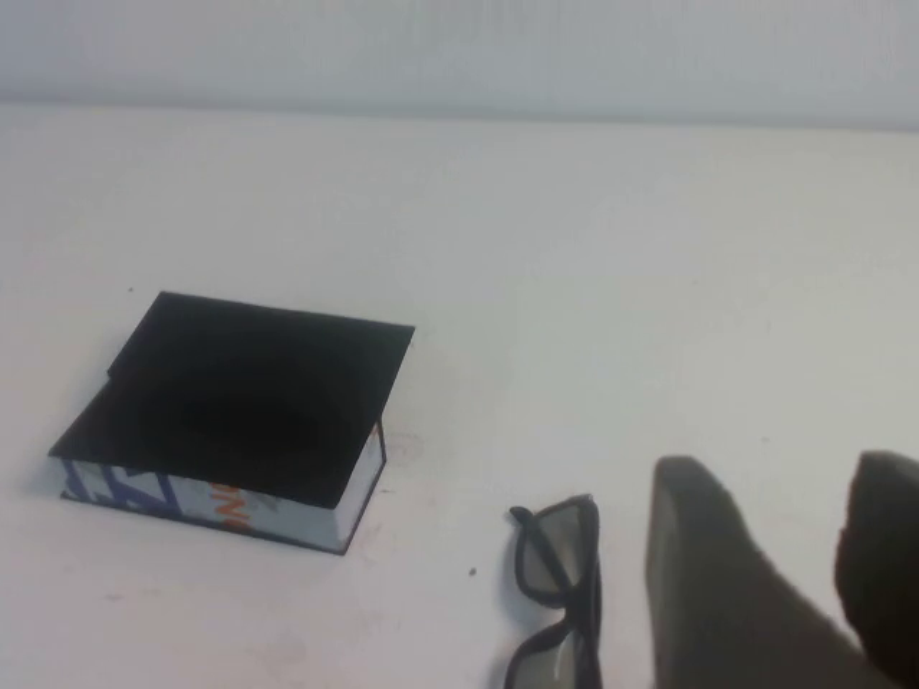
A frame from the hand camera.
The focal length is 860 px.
By my estimate, the case located at (237, 396) is 483 mm from the camera.
Measured across, the case located at (237, 396) comes to 163 mm.
